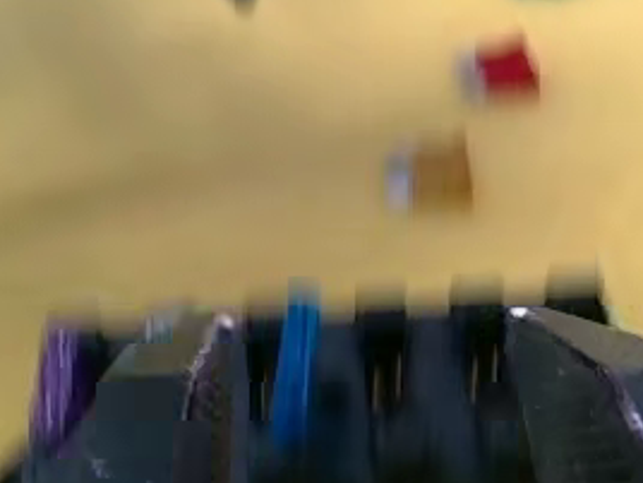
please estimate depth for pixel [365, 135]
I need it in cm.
22.7
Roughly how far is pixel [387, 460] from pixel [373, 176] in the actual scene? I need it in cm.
9.7
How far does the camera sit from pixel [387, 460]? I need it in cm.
13.1
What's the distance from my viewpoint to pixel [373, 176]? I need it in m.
0.217
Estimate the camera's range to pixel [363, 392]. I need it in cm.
13.8
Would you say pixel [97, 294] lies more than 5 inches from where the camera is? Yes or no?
Yes
